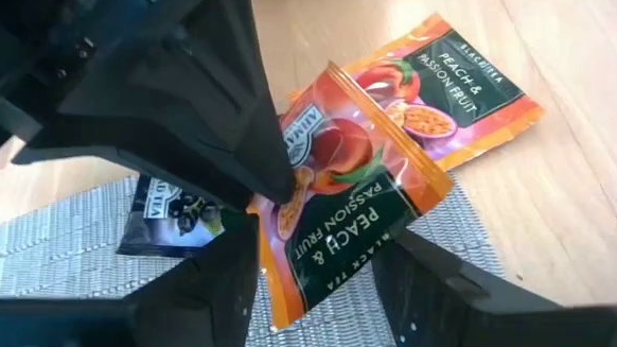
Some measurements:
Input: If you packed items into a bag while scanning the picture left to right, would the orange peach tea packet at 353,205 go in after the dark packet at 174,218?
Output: yes
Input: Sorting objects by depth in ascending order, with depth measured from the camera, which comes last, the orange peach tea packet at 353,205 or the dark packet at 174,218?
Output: the dark packet
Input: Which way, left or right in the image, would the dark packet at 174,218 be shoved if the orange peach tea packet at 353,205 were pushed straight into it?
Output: left
